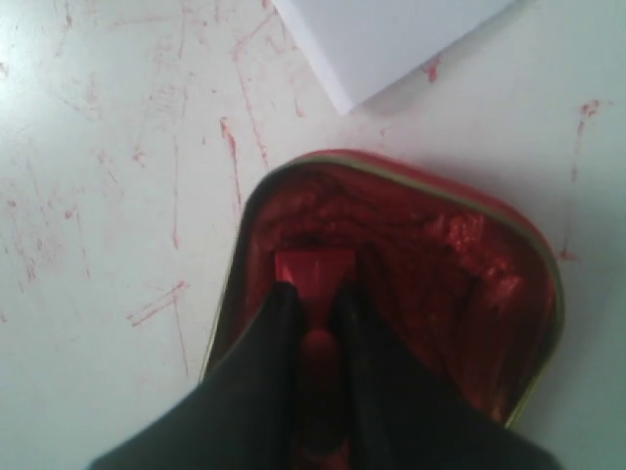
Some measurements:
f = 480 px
Input: Okay, the surface at (326, 139) versus the surface at (365, 338): which one's closer to the camera?
Output: The surface at (365, 338).
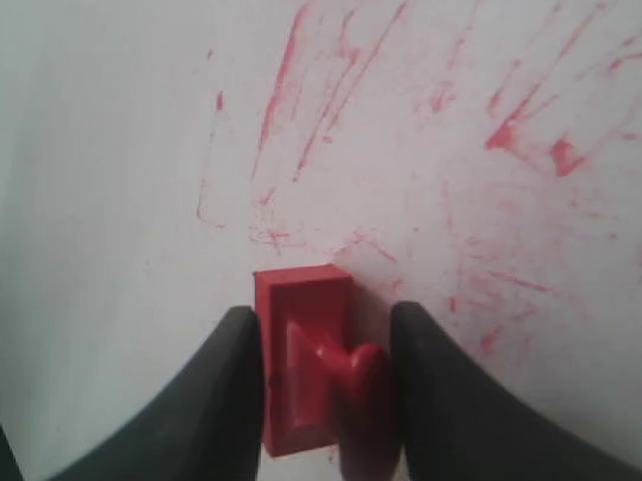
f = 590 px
Input: Okay, the surface at (324, 211) versus the surface at (631, 111): which one's closer to the camera?
Output: The surface at (631, 111).
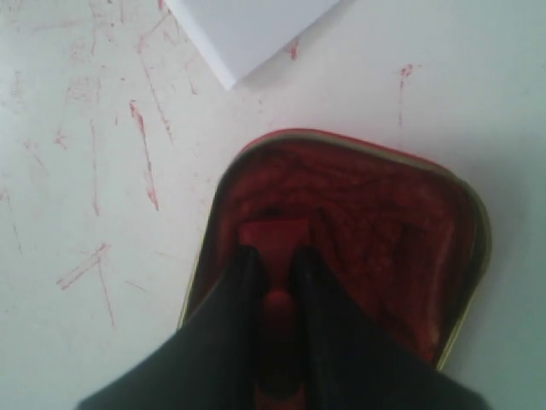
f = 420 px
Input: Okay, the surface at (334, 113) versus the surface at (66, 81): which one's closer to the camera?
Output: The surface at (334, 113).
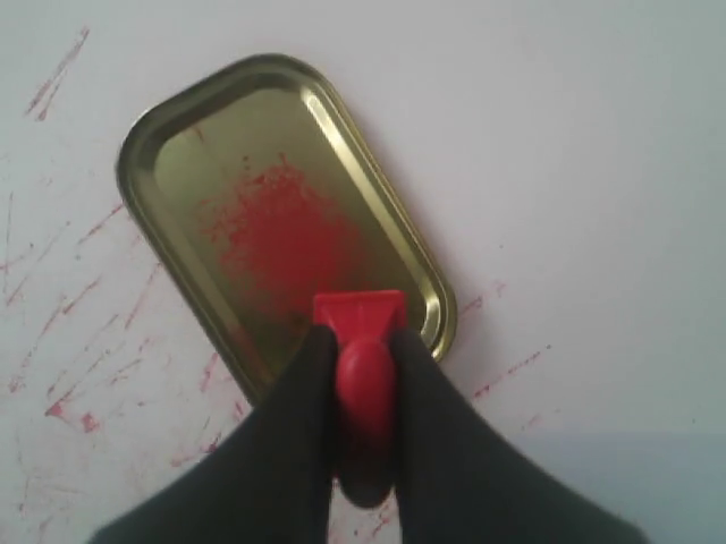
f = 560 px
Input: Okay, the surface at (381, 491) versus the surface at (580, 110): which one's closer to the camera?
Output: The surface at (381, 491).
